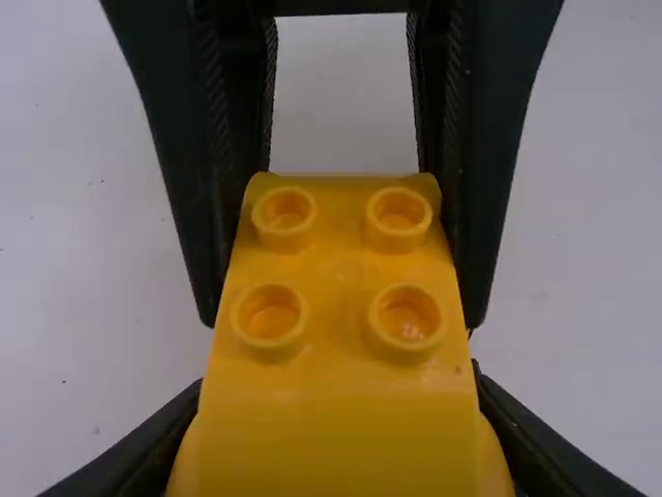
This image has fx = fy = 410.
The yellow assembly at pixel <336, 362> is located 4.6cm from the end effector's fingertips.
